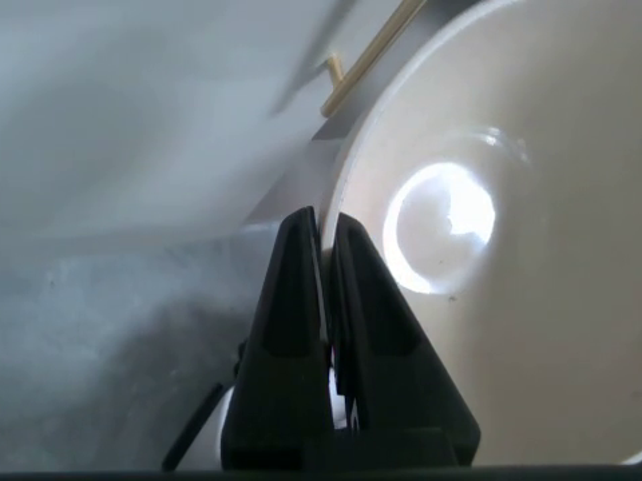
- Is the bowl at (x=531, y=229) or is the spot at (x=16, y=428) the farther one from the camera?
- The spot at (x=16, y=428).
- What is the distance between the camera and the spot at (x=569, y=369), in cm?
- 16.7 centimeters.
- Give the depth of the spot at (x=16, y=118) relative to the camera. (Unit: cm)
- 26.2 centimeters.
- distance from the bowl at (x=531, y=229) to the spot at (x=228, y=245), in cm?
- 70.1 centimeters.
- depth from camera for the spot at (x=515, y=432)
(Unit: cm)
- 15.6 centimeters.
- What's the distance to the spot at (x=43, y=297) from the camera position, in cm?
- 66.4 centimeters.
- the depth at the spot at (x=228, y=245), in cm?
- 82.8 centimeters.
